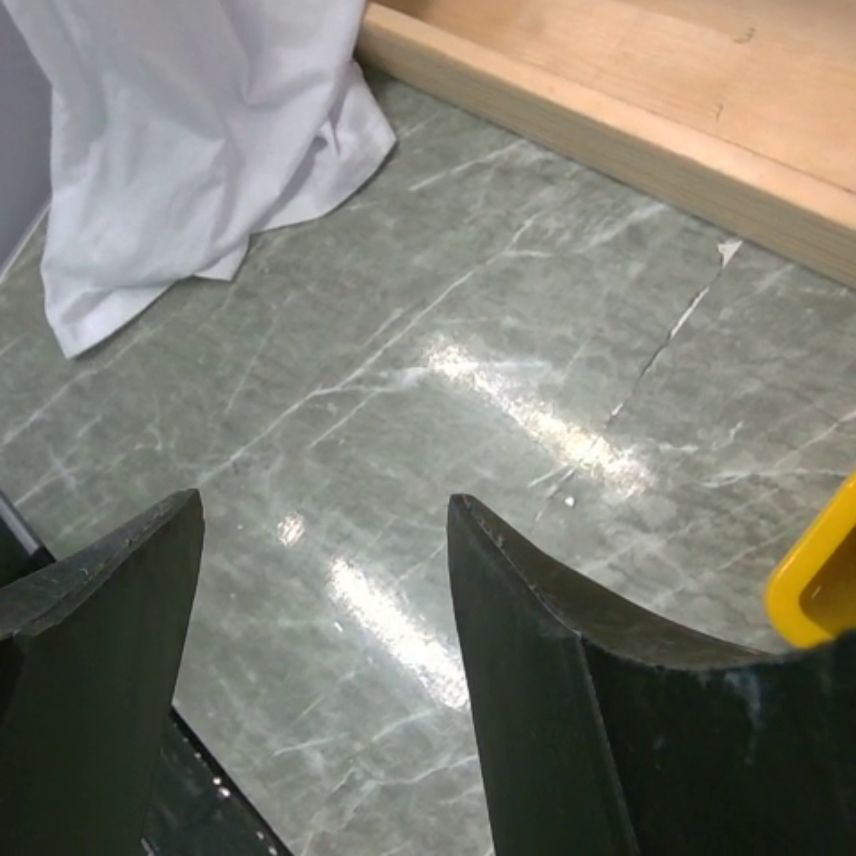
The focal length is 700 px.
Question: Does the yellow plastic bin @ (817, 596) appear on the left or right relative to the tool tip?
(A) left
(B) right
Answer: B

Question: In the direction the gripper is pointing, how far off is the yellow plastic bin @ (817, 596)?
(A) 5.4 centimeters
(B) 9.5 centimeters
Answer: A

